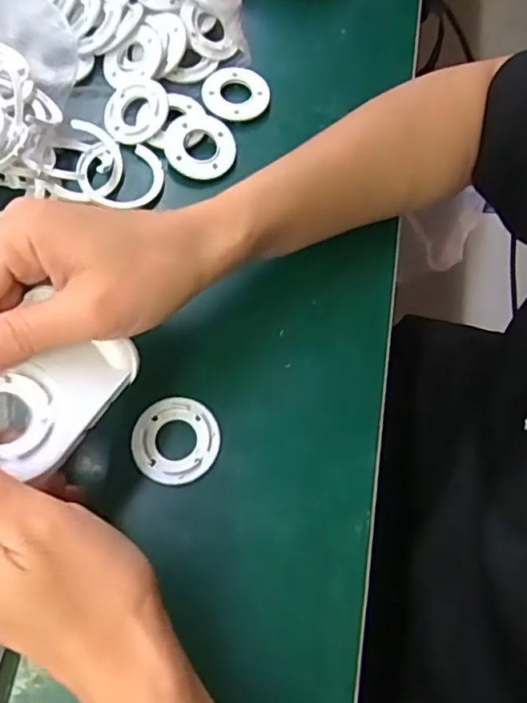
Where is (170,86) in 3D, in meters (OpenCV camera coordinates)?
(-0.063, -0.181, 0.397)

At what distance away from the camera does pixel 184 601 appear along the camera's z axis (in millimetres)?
285

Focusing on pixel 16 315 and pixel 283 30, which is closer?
pixel 16 315

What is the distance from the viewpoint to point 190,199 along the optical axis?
1.232ft

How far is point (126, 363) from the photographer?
0.885 feet

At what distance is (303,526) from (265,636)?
2.10 inches

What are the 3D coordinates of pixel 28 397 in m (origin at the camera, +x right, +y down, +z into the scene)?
(-0.096, 0.018, 0.250)

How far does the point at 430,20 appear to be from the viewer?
51.7cm

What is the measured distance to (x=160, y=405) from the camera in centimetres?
32.1

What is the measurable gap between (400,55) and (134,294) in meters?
0.33

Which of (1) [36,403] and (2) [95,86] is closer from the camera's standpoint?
(1) [36,403]

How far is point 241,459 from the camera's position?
31.9 centimetres

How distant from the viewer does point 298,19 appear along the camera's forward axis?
44.1cm

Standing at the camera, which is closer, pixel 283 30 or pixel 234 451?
pixel 234 451

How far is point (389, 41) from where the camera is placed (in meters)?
0.45

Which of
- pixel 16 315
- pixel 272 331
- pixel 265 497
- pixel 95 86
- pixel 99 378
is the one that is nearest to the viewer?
pixel 16 315

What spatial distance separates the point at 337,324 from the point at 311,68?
8.09 inches

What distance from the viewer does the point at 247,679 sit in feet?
0.89

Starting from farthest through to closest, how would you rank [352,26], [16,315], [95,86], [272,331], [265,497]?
[352,26], [95,86], [272,331], [265,497], [16,315]

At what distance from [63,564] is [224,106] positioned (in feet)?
0.99

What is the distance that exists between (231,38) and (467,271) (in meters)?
0.81

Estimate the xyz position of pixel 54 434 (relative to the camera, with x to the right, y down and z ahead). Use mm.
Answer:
(-85, 33, 249)

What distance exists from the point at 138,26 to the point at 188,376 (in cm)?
24.4
